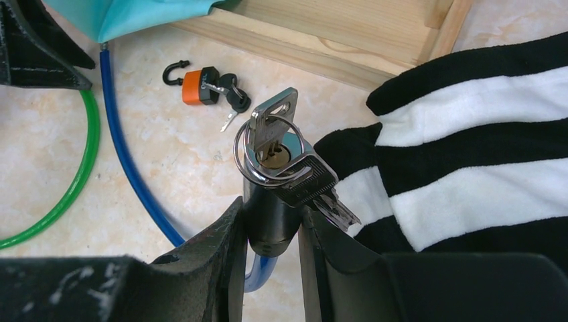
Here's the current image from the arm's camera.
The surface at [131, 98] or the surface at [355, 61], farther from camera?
the surface at [131, 98]
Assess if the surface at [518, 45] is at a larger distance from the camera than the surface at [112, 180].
nope
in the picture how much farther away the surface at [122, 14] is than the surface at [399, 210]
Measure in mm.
~72 millimeters
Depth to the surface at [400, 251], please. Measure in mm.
~264 millimeters
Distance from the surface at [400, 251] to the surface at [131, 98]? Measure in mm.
~386 millimeters
